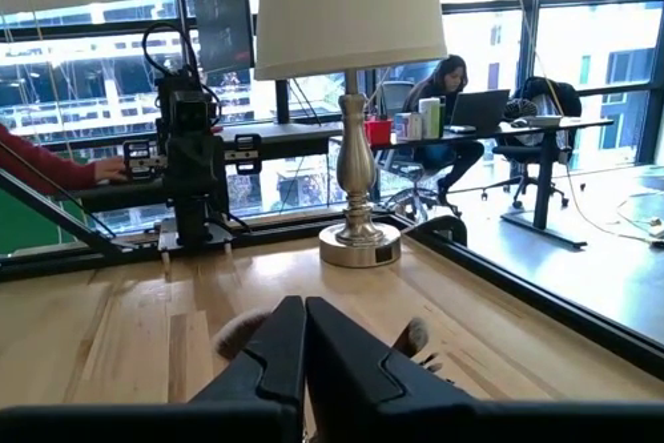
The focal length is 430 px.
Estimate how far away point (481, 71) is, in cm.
405.5
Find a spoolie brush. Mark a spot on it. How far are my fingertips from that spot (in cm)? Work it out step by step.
Where the fingertips would meet: at (310, 312), depth ≈ 10.9 cm
Spoolie brush: at (232, 337), depth ≈ 25.3 cm
Ahead = object depth - fingertip depth = 25.3 - 10.9 = 14.4 cm
Right of the fingertips ≈ -3.2 cm
Down from the fingertips ≈ 3.9 cm
Straight-line distance = √(ahead² + right² + down²) = √(14.4² + (-3.2)² + 3.9²) = 15.3 cm
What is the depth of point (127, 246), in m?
0.76
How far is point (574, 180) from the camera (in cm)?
408.3
